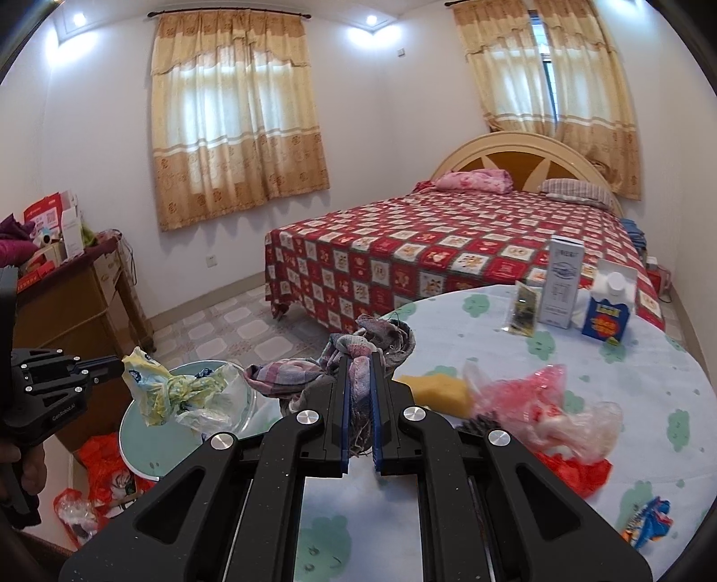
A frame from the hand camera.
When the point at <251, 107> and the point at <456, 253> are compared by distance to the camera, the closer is the point at <456, 253>.
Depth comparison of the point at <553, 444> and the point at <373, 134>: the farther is the point at <373, 134>.
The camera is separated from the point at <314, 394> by 9.2 cm.
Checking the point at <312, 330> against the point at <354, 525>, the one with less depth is the point at <354, 525>.
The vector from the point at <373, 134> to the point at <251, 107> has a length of 139.1 cm.
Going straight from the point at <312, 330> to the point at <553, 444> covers 145.8 cm.
